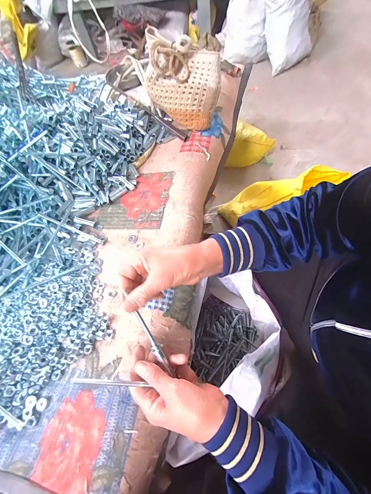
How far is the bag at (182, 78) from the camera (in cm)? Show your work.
Endpoints: (185, 35), (185, 129)
Actual size ≈ 23.3 cm
Apparent size = 129 − 35 = 94 px
Focal length ≈ 240 px
Distance from the camera = focal length × actual size / apparent size = 240 × 23.3 / 94 = 59.5 cm
